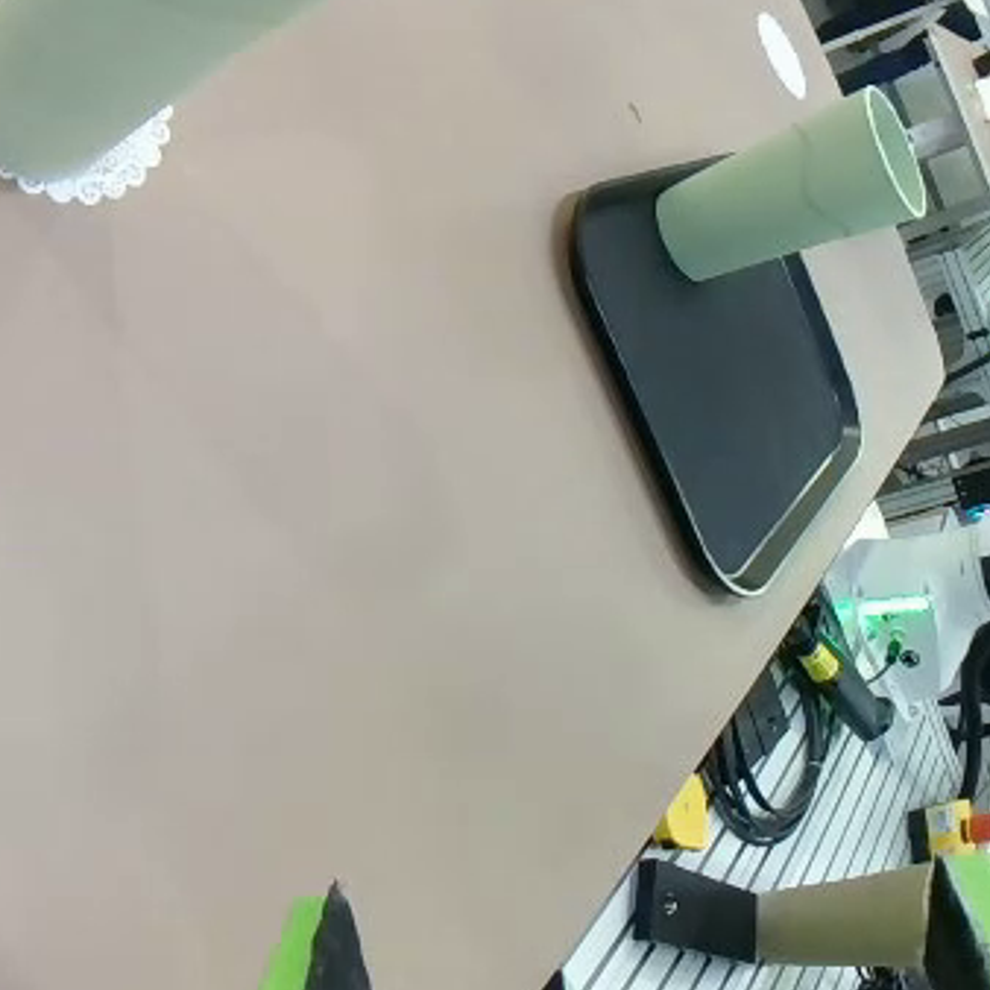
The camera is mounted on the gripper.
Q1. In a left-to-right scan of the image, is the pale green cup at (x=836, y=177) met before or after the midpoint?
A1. after

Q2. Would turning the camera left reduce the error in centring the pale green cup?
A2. no

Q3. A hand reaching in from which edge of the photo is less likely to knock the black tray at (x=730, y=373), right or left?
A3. left

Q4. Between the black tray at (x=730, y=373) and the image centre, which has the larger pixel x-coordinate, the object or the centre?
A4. the object

